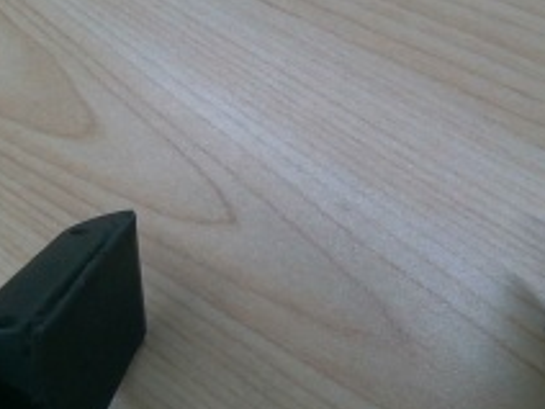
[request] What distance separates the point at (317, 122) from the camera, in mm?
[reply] About 124 mm
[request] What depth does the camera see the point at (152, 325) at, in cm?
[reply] About 10.5 cm
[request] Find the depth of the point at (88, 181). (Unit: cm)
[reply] About 12.0 cm
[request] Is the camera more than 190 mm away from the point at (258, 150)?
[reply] No
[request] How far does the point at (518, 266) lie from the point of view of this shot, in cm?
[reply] About 10.6 cm
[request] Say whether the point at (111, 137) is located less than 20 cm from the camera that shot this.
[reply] Yes
